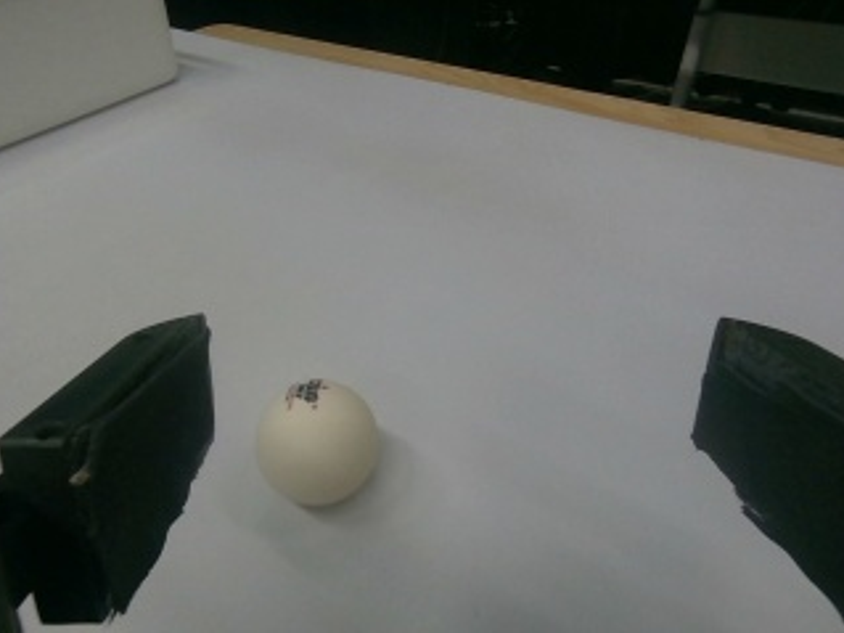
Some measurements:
Input: Does the white ping-pong ball surpass 2 centimeters in width?
Options: No | Yes
Output: Yes
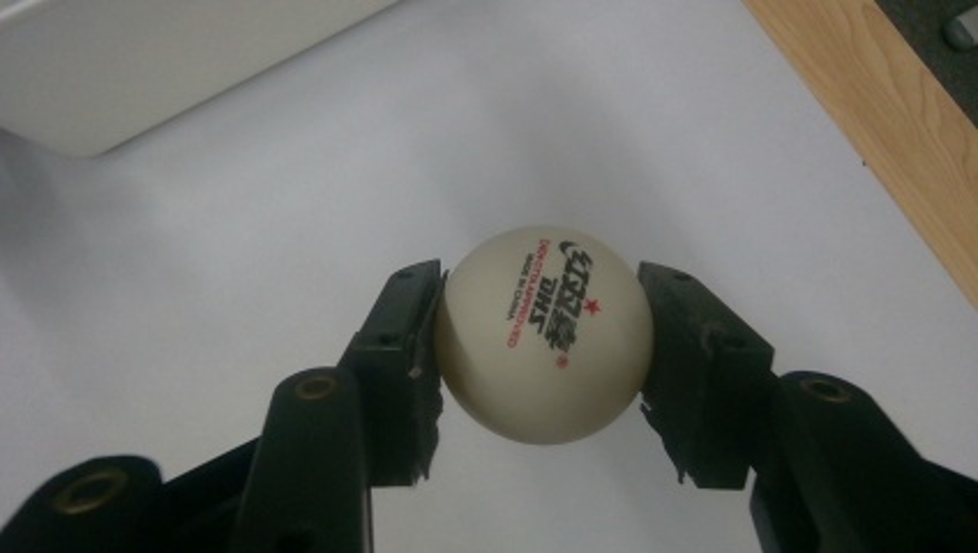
Input: Does the ball surpass 8 centimeters in width?
Options: No | Yes
Output: No
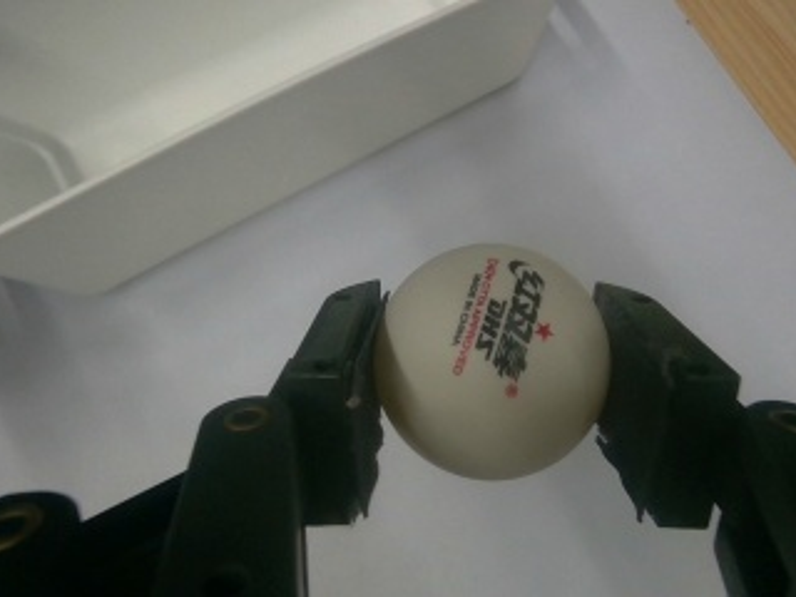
Input: Does the white table tennis ball surpass 2.4 centimeters in width?
Options: No | Yes
Output: Yes
